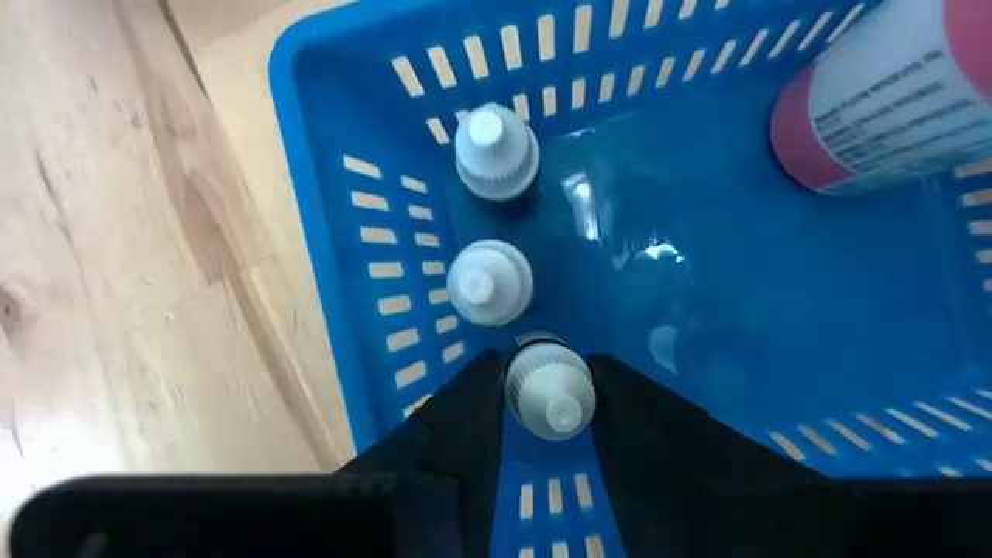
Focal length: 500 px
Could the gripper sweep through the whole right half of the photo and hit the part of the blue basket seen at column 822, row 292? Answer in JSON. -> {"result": "yes"}
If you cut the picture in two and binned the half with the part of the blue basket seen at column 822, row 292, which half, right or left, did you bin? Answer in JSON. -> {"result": "right"}
